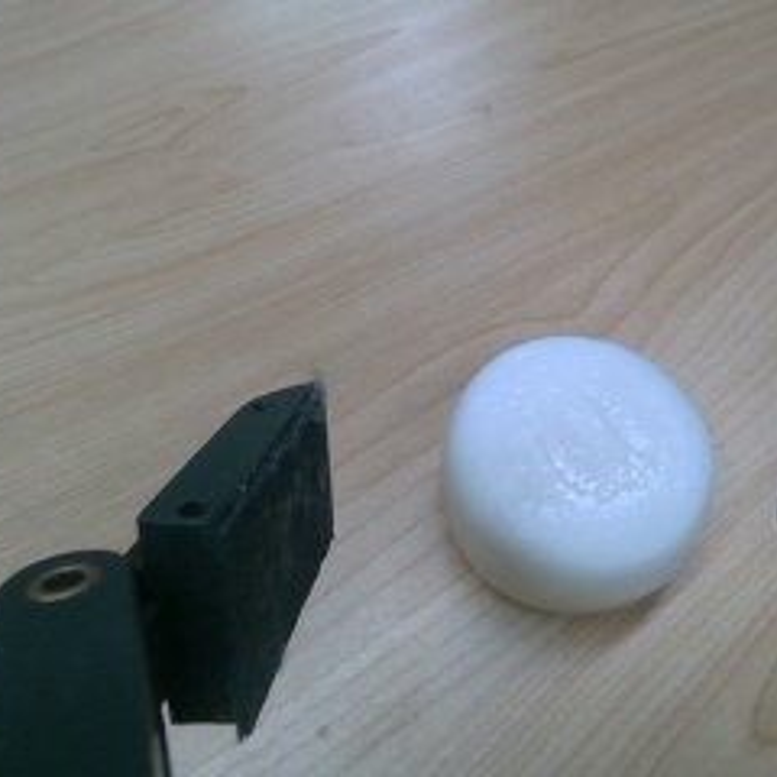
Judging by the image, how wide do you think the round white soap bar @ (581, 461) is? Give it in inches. Probably around 2.4 inches.
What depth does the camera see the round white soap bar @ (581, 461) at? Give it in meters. 0.158 meters or so.
